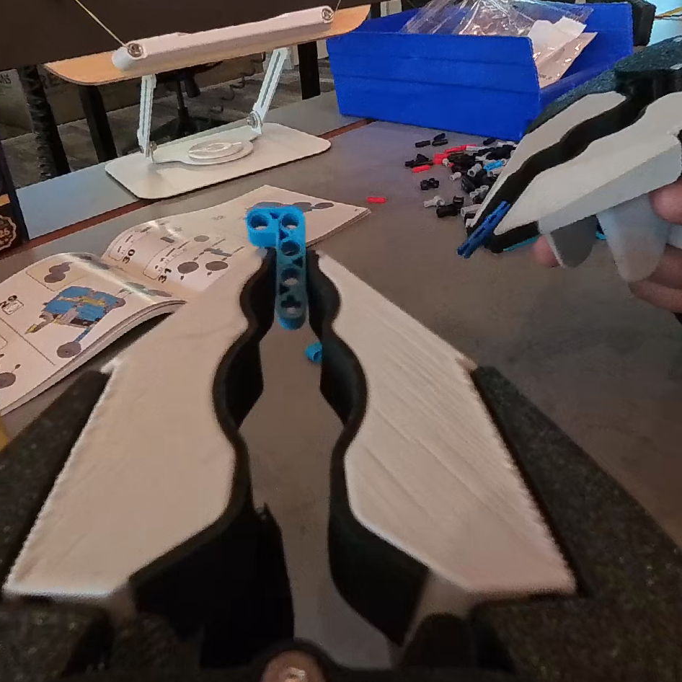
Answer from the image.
I'd like to know the distance between the surface at (469, 381) and the surface at (139, 209).
Options: 50.6cm | 29.4cm
50.6cm
For this image, is the camera closer to the surface at (374, 104) or not, when compared with the surface at (647, 241)?
Options: Yes | No
No
Find the real distance, not the image one, between the surface at (437, 231) and the surface at (256, 77).
Options: 1795.1cm | 847.9cm | 400.5cm
400.5cm
How far is the surface at (139, 209) from me, looking through this camera?
Options: 107.9cm | 53.4cm
53.4cm
is the surface at (256, 77) more distant from the lens than the surface at (437, 231)
Options: No | Yes
Yes
How far is the surface at (574, 670) located from the surface at (647, 241)?
Options: 9.7cm | 2.4cm | 4.8cm | 19.8cm
19.8cm
